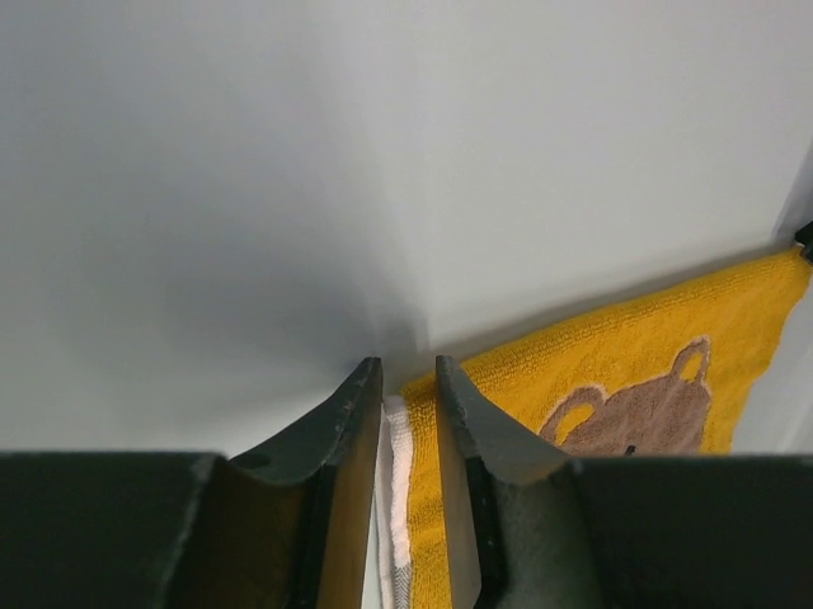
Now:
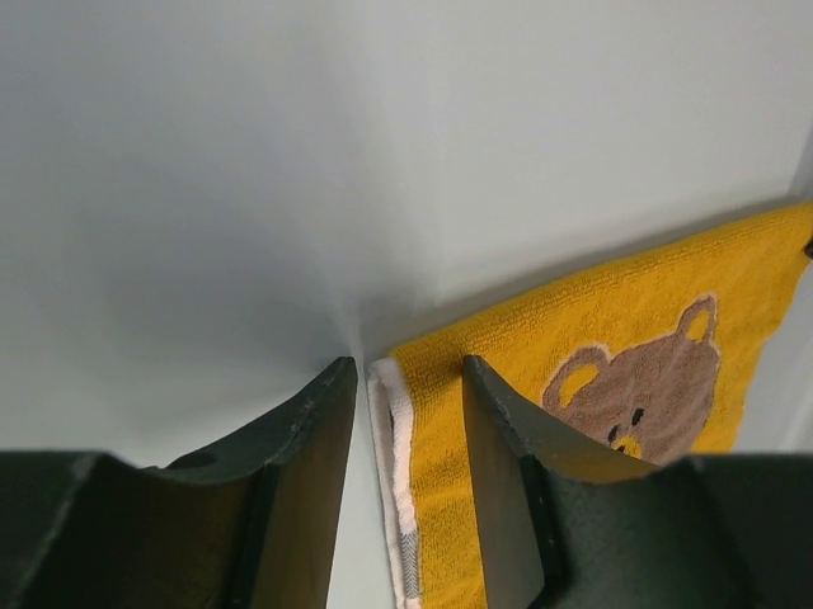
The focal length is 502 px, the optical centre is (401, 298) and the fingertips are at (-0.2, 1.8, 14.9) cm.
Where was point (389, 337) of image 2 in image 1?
[400, 372]
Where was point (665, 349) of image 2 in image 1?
[658, 389]
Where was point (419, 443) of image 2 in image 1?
[418, 478]
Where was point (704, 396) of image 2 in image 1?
[694, 434]
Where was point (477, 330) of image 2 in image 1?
[480, 371]
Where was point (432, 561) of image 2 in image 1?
[424, 594]
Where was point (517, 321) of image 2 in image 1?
[520, 364]
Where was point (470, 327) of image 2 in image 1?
[474, 369]
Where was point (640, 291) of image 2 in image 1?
[638, 334]
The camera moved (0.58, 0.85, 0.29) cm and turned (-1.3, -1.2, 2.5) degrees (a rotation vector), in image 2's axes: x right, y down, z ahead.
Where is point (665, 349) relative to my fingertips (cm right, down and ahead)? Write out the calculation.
Match in image 1: (658, 389)
Lens distortion: small
Without the rotation = (658, 389) rotated by (1.3, 1.2, -2.5) degrees = (674, 367)
Parallax in y = 367 - 349 = 18 px
Pixels from centre = 367 - 298 = 69 px
Depth = (focal length × move down - pixels from centre × move ahead) / parallax = (502 × 0.85 - 69 × 0.29) / 18 = (426.7 - 20.01) / 18 = 406.69 / 18 = 22.6 cm
Right of the camera ≈ 12.1 cm
Down from the camera ≈ 2.4 cm
From the fingertips = (right, down, depth) - fingertips = (12.1, 2.4, 22.6) - (-0.2, 1.8, 14.9) = (12.3, 0.6, 7.7) cm
Between the fingers? no
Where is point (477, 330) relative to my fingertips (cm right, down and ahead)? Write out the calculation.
Match in image 1: (480, 371)
Lens distortion: small
Without the rotation = (480, 371) rotated by (1.3, 1.2, -2.5) degrees = (493, 356)
Parallax in y = 356 - 330 = 26 px
Pixels from centre = 356 - 298 = 58 px
Depth = (focal length × move down - pixels from centre × move ahead) / parallax = (502 × 0.85 - 58 × 0.29) / 26 = (426.7 - 16.82) / 26 = 409.88 / 26 = 15.8 cm
Right of the camera = (x - centre x) × depth / focal length = (477 - 401) × 15.8 / 502 = 2.4 cm
Down from the camera = (y - centre y) × depth / focal length = (330 - 298) × 15.8 / 502 = 1.0 cm
From the fingertips = (right, down, depth) - fingertips = (2.4, 1.0, 15.8) - (-0.2, 1.8, 14.9) = (2.6, -0.8, 0.9) cm
Between the fingers? maybe
